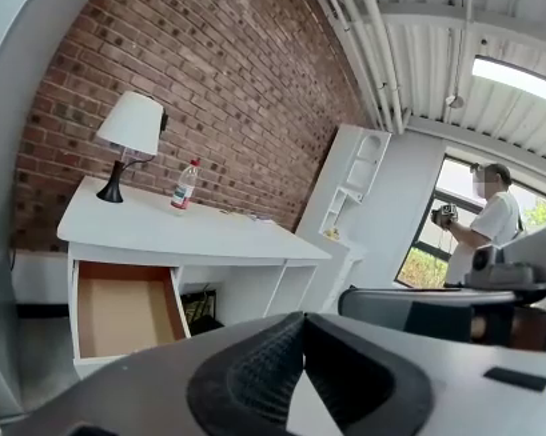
viewer distance to the surface at (130, 270) = 2.0 feet
depth reading for the surface at (317, 186) = 6.8 feet
the surface at (266, 162) farther than the surface at (301, 284) by = 1.0 feet
depth to the surface at (143, 236) = 1.7 feet
the surface at (204, 267) z-depth = 3.9 feet
